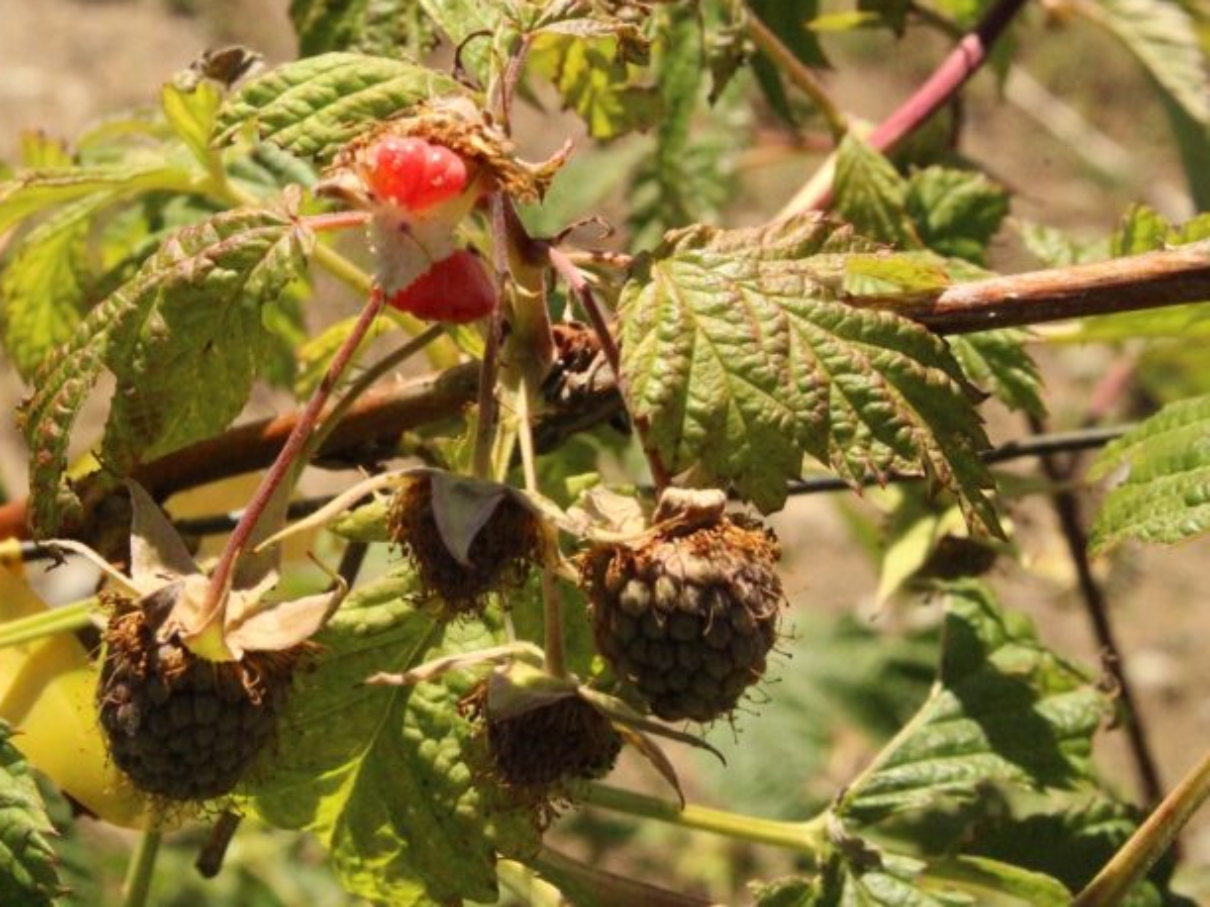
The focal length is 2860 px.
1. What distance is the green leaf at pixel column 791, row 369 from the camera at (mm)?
The distance from the camera to the green leaf at pixel column 791, row 369 comes out to 254 mm.
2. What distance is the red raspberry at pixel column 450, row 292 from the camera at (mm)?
The distance from the camera to the red raspberry at pixel column 450, row 292 comes out to 255 mm.
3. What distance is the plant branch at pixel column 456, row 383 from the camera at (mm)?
The distance from the camera to the plant branch at pixel column 456, row 383 comes out to 286 mm.
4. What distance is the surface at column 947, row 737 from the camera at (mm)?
The distance from the camera to the surface at column 947, row 737 comes out to 333 mm.
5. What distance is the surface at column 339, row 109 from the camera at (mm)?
The distance from the camera to the surface at column 339, row 109 comes out to 260 mm.
